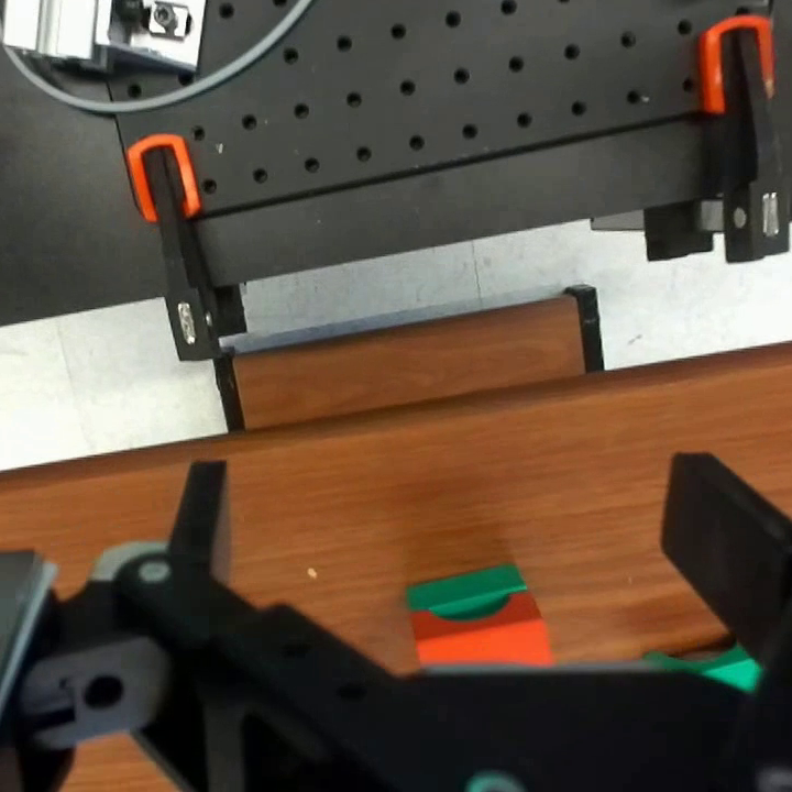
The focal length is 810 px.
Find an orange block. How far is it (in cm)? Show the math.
Pixel: (503, 639)
Edge pixels: (413, 629), (547, 629)
Span in the image = 547 − 413 = 134 px
Real span ≈ 6.4 cm
Depth = focal length × real span / span in the image = 810 × 6.4 / 134 = 38.7 cm
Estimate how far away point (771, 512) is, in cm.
13.1
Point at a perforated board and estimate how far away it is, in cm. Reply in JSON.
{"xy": [405, 86], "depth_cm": 39.5}
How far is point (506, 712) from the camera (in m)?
0.088
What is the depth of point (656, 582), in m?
0.438
